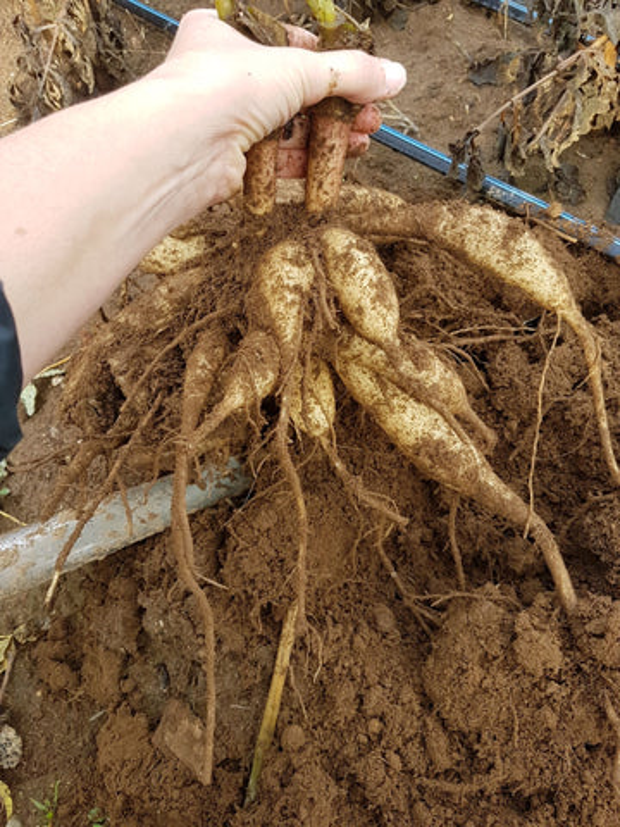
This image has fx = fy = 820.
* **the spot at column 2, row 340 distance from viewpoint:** 0.334 metres.
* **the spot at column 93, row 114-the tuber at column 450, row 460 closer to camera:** The spot at column 93, row 114.
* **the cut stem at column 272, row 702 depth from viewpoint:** 0.542 metres.
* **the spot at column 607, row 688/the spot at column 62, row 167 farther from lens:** The spot at column 607, row 688.
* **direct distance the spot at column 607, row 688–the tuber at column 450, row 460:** 0.167 metres.
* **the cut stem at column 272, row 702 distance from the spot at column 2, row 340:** 0.320 metres.
